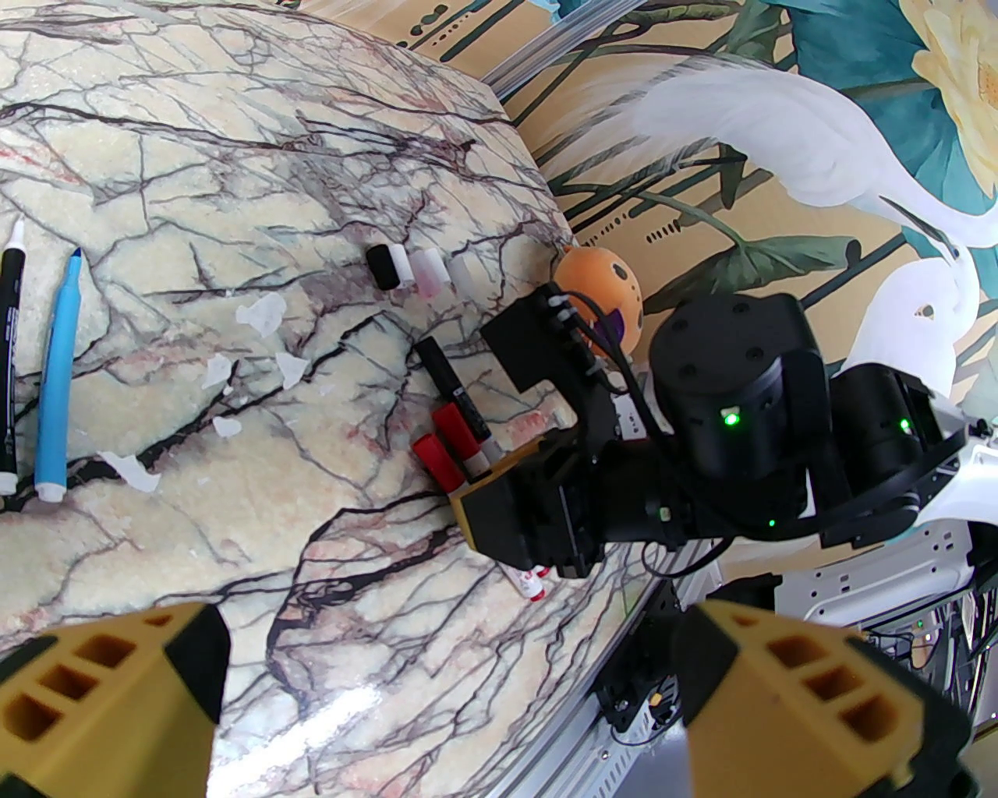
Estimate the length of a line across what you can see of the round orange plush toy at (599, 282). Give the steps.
Physical size: about 11.2 cm
Endpoints: (565, 247), (642, 326)
Size in the image = sqrt((642 - 565)^2 + (326 - 247)^2) = 110 px
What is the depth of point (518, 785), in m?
0.27
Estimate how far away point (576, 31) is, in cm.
65.3
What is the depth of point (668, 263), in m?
0.67
